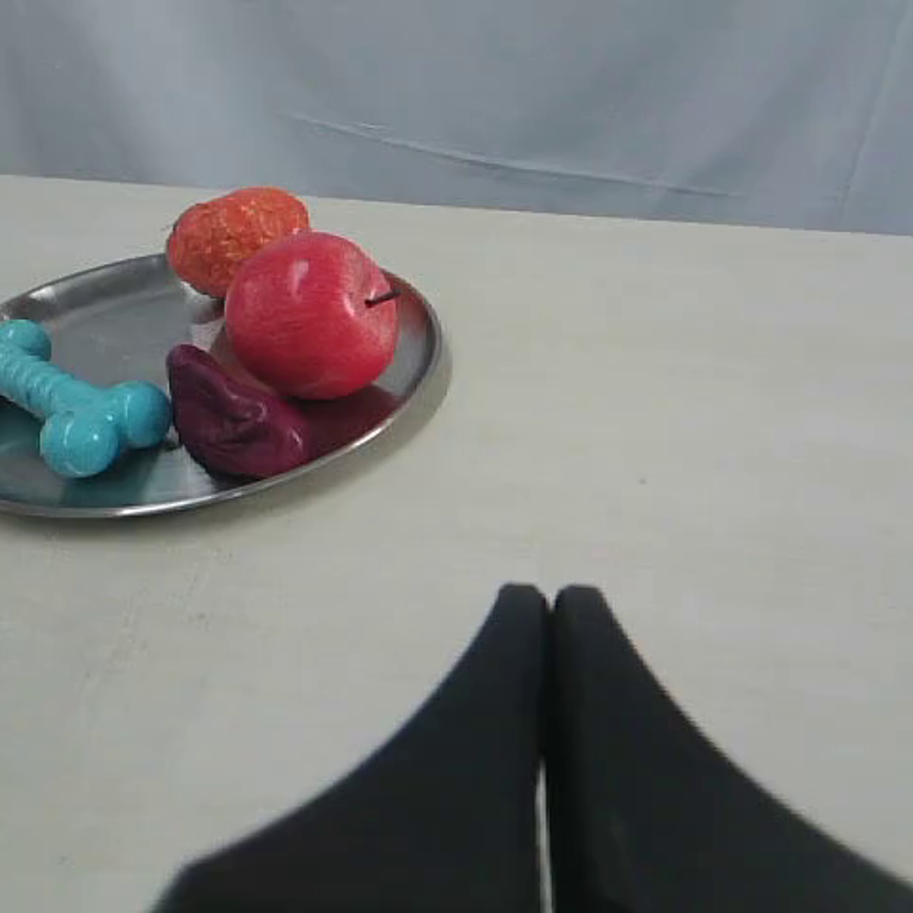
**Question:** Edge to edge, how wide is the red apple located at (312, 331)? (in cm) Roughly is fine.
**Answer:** 8 cm.

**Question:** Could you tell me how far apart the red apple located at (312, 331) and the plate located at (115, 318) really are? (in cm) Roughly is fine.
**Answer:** 18 cm.

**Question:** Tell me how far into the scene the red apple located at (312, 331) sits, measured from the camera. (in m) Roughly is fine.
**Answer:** 0.43 m.

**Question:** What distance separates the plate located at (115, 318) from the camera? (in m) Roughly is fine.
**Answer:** 0.55 m.

